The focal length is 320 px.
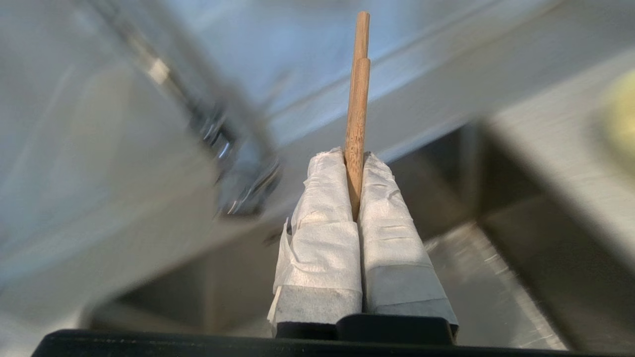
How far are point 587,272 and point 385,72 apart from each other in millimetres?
293

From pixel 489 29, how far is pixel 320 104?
22.4 centimetres

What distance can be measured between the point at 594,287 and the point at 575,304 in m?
0.056

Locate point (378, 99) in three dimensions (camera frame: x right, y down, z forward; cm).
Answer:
(7.5, -9.9, 40.4)

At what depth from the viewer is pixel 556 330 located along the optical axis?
38.2 cm

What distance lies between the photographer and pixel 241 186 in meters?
0.350

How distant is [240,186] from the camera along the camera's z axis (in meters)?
0.350

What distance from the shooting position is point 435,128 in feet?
1.159

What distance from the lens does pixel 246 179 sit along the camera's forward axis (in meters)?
0.351

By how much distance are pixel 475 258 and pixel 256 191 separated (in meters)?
0.334

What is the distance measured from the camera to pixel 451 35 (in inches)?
15.08

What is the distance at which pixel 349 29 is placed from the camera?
0.352 meters

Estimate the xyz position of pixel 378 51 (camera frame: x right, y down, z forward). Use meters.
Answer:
(0.072, -0.153, 0.385)

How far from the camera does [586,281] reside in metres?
0.291

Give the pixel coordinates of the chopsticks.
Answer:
(357, 99)
